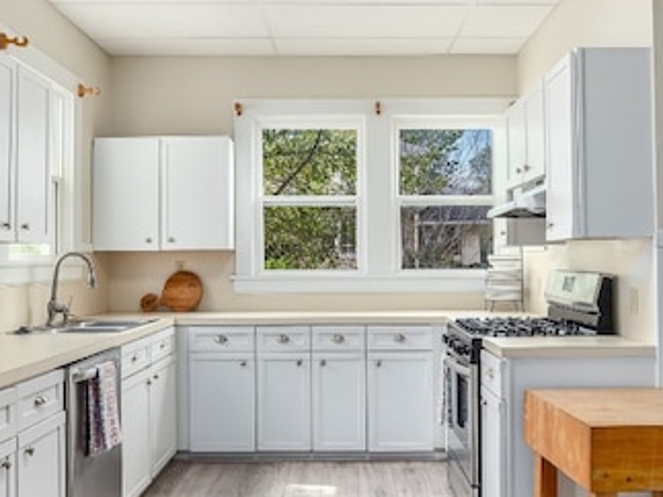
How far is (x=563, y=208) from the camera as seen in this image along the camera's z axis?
3.08 metres

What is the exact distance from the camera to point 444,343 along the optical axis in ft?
13.2

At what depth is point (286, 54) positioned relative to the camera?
493cm

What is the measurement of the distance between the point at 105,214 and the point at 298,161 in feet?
4.47

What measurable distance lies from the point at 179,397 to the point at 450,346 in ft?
5.71

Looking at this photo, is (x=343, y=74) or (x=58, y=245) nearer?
(x=58, y=245)

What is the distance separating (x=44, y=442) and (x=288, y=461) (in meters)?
2.10

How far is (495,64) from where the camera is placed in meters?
4.98

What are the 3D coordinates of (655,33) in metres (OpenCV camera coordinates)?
(1.29, -0.85, 2.85)

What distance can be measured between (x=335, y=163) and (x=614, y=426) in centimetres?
322

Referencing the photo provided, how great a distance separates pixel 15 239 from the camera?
122 inches

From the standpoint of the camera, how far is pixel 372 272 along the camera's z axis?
16.3 ft

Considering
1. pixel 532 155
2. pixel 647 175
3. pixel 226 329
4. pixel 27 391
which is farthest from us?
pixel 226 329

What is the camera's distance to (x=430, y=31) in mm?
4444

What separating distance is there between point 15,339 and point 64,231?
1221 millimetres

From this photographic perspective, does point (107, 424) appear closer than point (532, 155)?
Yes

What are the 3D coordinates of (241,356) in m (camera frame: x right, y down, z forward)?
(-0.55, 0.65, 4.35)

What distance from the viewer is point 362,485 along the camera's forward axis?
392 cm

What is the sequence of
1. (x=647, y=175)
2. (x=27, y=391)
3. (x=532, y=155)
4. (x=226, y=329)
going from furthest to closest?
(x=226, y=329)
(x=532, y=155)
(x=647, y=175)
(x=27, y=391)

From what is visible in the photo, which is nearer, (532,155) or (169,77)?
(532,155)

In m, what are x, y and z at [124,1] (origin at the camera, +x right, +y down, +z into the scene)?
(-1.13, -1.34, 3.90)

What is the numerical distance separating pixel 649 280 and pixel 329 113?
8.71 ft

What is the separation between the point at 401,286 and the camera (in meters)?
4.95
